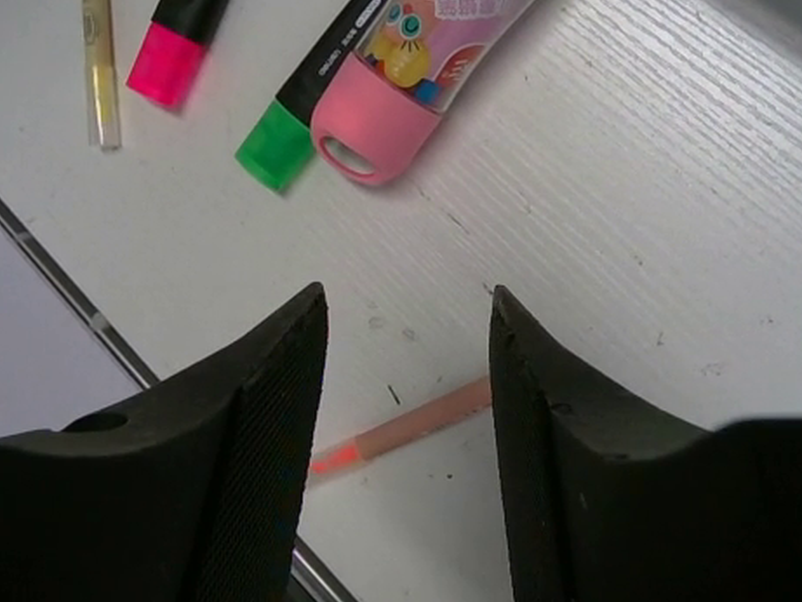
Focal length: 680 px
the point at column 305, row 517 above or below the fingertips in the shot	below
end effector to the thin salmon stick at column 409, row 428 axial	1.3 in
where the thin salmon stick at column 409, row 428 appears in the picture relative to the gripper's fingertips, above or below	below
